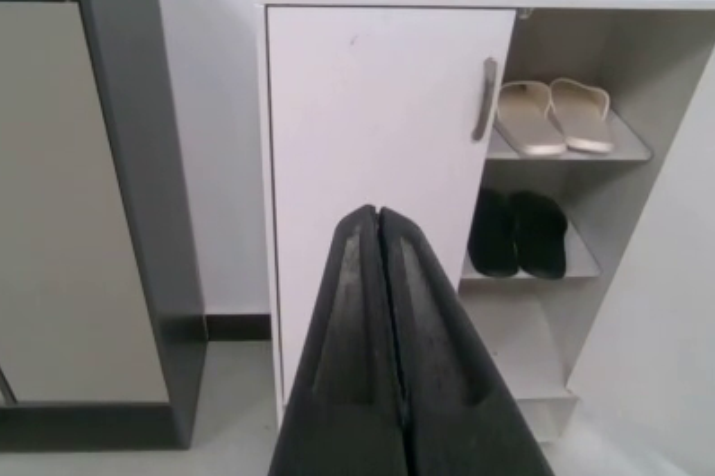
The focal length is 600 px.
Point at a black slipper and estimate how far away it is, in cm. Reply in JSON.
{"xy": [541, 223], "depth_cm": 89.6}
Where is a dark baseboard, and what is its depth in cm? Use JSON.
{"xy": [230, 326], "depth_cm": 116.3}
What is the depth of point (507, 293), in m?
1.07
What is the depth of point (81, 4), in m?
0.55
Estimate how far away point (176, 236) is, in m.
0.91
